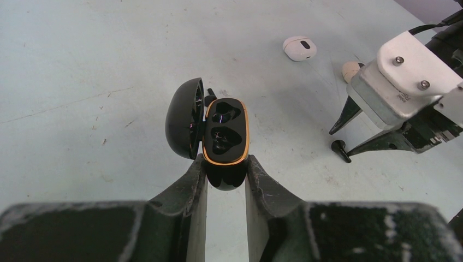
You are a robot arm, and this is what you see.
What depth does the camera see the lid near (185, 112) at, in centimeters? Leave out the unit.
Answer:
10.5
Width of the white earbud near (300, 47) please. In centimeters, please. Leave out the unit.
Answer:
5.1
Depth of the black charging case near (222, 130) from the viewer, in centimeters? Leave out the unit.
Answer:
11.8
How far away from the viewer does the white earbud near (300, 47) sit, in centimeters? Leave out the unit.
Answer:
36.7
